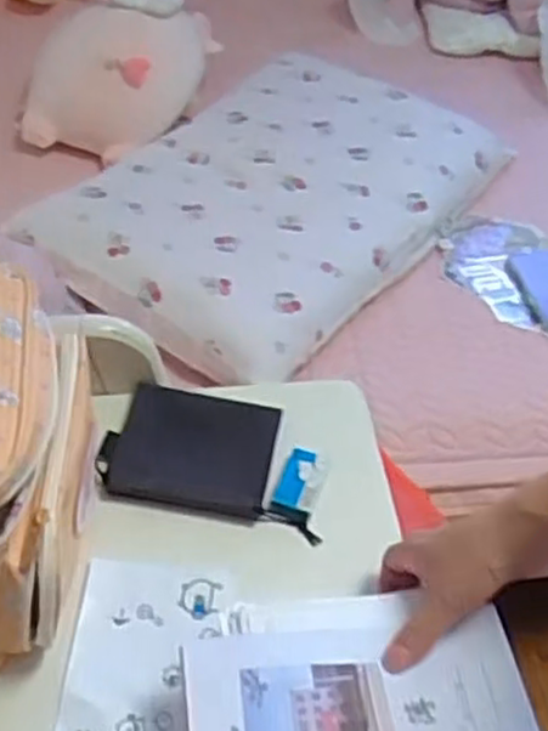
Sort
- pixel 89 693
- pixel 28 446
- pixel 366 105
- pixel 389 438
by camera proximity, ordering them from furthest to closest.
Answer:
1. pixel 366 105
2. pixel 389 438
3. pixel 89 693
4. pixel 28 446

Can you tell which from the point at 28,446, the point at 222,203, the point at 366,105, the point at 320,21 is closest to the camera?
the point at 28,446

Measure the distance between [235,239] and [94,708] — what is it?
2.221 feet

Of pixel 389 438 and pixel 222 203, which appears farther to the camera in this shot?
pixel 222 203

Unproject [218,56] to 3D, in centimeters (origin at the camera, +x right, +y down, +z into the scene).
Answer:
(-9.1, -50.4, 139.1)

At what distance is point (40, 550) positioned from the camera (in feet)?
1.63

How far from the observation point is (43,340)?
1.835ft

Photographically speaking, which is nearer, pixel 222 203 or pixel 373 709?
pixel 373 709

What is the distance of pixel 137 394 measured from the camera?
710 mm

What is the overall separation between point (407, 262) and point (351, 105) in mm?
306

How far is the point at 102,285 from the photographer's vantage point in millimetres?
1073

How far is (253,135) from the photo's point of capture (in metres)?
1.26

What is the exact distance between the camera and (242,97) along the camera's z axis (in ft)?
4.40

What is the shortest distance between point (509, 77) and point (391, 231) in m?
0.53

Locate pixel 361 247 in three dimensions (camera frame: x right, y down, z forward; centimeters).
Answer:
(11.5, -15.8, 114.8)

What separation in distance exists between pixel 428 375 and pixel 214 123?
51.9cm

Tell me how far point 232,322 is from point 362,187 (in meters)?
0.31

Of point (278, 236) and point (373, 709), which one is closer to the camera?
point (373, 709)

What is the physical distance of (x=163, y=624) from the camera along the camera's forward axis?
0.59 meters

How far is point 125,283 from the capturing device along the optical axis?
1.06 m

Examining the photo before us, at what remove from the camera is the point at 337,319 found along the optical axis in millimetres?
1084

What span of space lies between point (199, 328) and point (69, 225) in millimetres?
228

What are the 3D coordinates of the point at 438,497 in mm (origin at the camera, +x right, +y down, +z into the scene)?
(189, 150, 1025)
